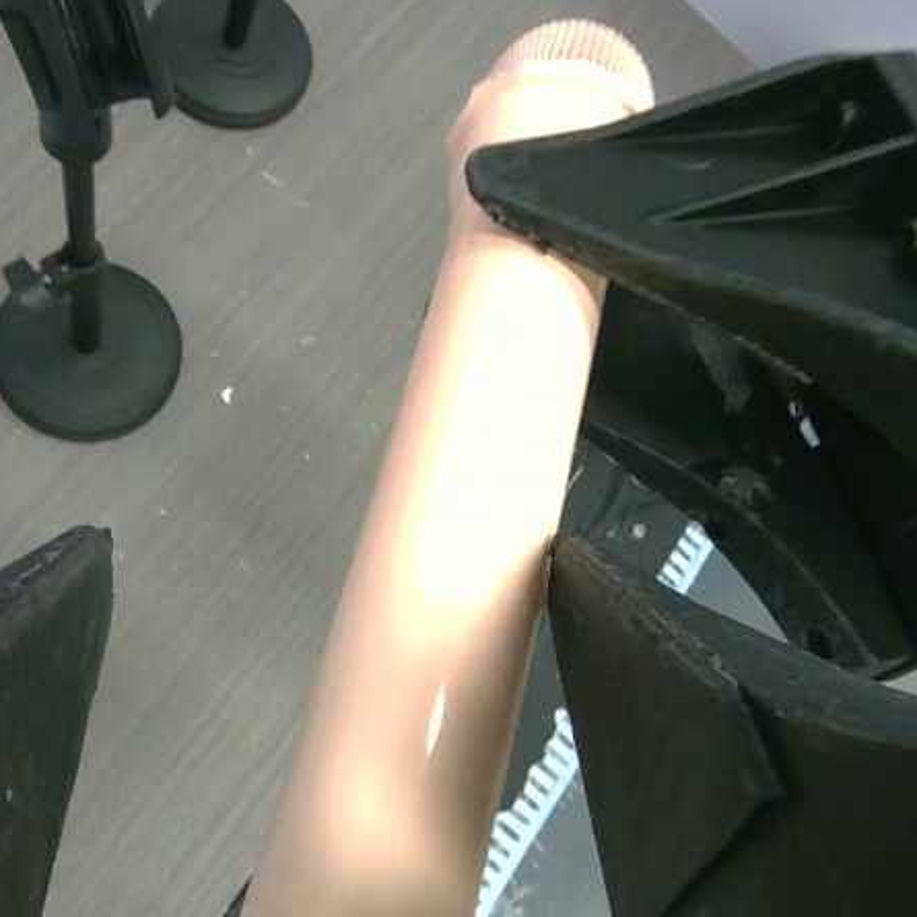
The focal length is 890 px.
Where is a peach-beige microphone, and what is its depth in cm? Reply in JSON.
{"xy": [376, 850], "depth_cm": 12.1}
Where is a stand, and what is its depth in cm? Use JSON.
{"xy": [229, 31], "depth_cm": 57.8}
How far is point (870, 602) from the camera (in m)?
0.176
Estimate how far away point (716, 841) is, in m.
0.078
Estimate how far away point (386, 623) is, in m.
0.134
